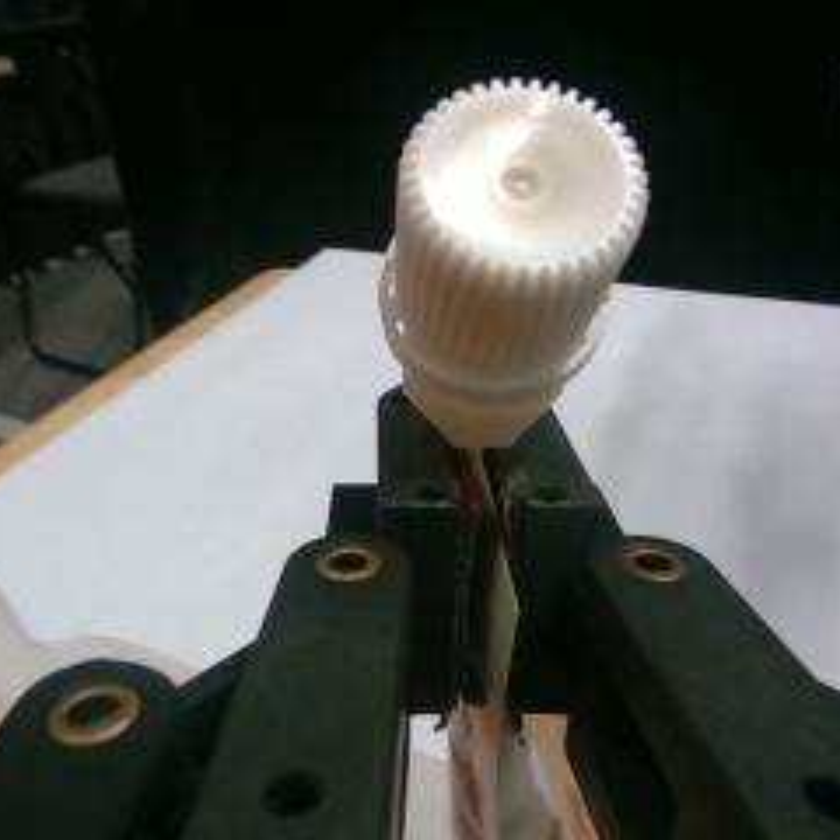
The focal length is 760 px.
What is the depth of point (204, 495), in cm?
40.6
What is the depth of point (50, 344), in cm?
203.5
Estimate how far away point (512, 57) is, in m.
1.18
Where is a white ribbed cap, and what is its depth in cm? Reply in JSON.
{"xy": [519, 229], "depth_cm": 7.1}
